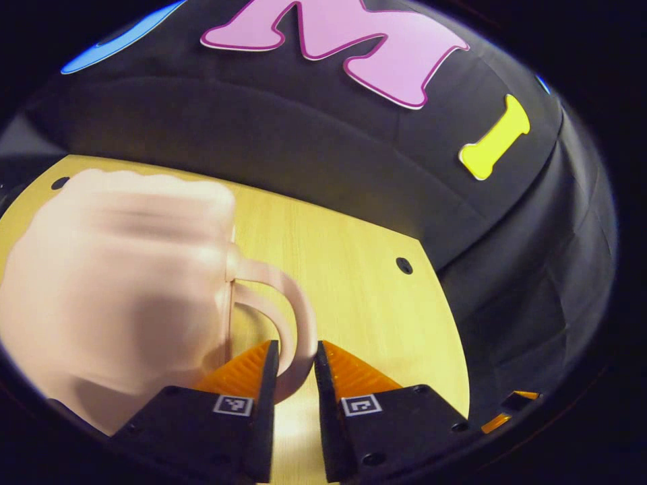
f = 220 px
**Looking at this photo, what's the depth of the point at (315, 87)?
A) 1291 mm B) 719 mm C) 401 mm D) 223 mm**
D

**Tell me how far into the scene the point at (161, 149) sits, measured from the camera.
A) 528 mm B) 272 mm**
B

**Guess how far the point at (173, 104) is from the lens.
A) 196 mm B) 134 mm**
A

